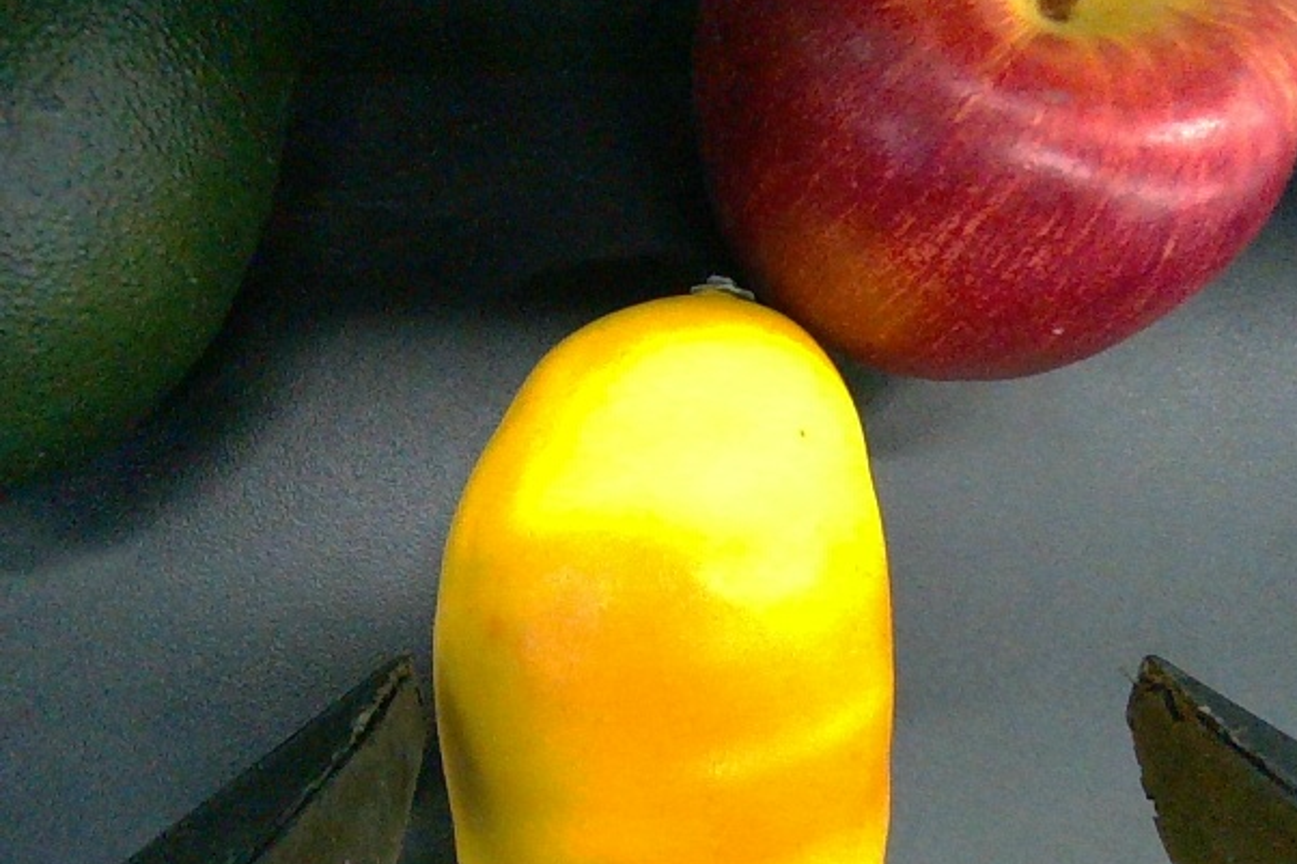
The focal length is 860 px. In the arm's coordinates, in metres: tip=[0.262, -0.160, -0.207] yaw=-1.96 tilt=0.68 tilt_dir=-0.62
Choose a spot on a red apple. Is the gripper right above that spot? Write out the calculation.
Red apple: at (1013, 151)
Going straight down, the gripper lands at: (758, 679)
Gap right in the picture ≈ 0.018 m
Gap up in the picture ≈ 0.053 m
Picture right, in the arm's axes = (cos(yaw), sin(yaw)) = (cos(-1.96), sin(-1.96)) = (-0.379, -0.925)
Picture up, in the arm's axes = (-sin(yaw), cos(yaw)) = (0.925, -0.379)
Move = gap right · picture right + gap up · picture up = 0.018 · (-0.379, -0.925) + 0.053 · (0.925, -0.379) = (0.042, -0.037) m
Goal = tip + move = (0.262, -0.160) + (0.042, -0.037) = (0.304, -0.197) m
Distance to move = √(0.042² + (-0.037)²) = 0.056 m
Lined up (within 0.02 m)? 0.056 ≥ 0.02, so no
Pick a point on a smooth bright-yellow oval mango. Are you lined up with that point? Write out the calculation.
Smooth bright-yellow oval mango: at (666, 649)
Going straight down, the gripper lands at: (758, 679)
Gap right in the picture ≈ -0.012 m
Gap up in the picture ≈ 0.004 m
Picture right, in the arm's axes = (cos(yaw), sin(yaw)) = (cos(-1.96), sin(-1.96)) = (-0.379, -0.925)
Picture up, in the arm's axes = (-sin(yaw), cos(yaw)) = (0.925, -0.379)
Move = gap right · picture right + gap up · picture up = -0.012 · (-0.379, -0.925) + 0.004 · (0.925, -0.379) = (0.008, 0.010) m
Goal = tip + move = (0.262, -0.160) + (0.008, 0.010) = (0.270, -0.150) m
Distance to move = √(0.008² + 0.010²) = 0.013 m
Lined up (within 0.02 m)? 0.013 < 0.02, so yes
